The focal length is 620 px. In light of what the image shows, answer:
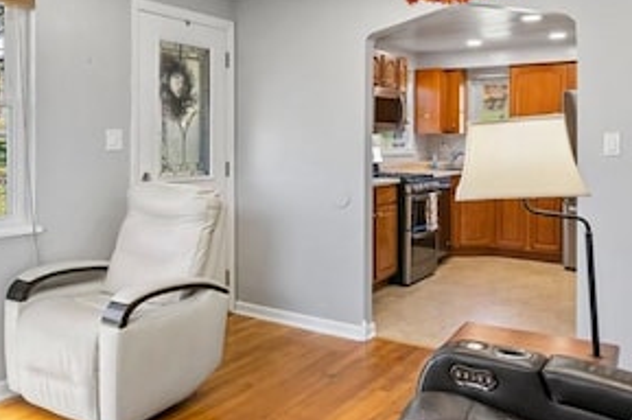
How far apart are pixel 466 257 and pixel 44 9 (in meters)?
5.62

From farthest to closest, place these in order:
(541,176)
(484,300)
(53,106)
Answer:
(484,300)
(53,106)
(541,176)

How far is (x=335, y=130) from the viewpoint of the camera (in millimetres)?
4226

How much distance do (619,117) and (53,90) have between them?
2998mm

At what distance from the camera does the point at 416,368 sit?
12.5 feet

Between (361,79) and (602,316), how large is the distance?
1.89 meters

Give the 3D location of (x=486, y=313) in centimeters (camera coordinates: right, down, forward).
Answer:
(123, 75, 506)

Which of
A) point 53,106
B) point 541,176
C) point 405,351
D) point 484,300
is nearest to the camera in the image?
point 541,176

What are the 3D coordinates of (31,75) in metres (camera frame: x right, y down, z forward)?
(-1.48, -0.70, 2.98)

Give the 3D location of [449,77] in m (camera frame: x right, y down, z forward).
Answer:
(1.51, -1.58, 7.46)

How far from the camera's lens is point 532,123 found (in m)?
2.20

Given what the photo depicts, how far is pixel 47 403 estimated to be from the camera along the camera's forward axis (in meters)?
2.78

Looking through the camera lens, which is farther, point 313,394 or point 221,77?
point 221,77

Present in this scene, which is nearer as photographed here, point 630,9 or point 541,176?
point 541,176

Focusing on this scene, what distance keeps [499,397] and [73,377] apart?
1711 mm

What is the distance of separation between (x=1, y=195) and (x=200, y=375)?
1352mm

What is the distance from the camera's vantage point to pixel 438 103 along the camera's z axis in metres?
7.46

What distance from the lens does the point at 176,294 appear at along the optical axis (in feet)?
9.87

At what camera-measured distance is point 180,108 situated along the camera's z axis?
13.5 ft

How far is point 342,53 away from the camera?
13.6ft

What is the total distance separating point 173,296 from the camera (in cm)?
299

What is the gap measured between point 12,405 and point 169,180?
1.67 metres

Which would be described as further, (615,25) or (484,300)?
(484,300)
